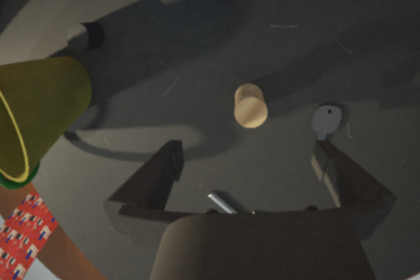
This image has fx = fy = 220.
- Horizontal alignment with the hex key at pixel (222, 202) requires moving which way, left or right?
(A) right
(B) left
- B
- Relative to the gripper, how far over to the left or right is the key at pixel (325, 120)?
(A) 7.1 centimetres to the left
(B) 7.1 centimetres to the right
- B
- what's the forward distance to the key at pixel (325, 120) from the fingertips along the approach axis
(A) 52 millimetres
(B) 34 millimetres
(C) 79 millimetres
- A
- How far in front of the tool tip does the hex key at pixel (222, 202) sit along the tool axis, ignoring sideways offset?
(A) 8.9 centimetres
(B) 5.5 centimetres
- B
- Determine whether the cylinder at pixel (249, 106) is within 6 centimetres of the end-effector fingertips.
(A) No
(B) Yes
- B
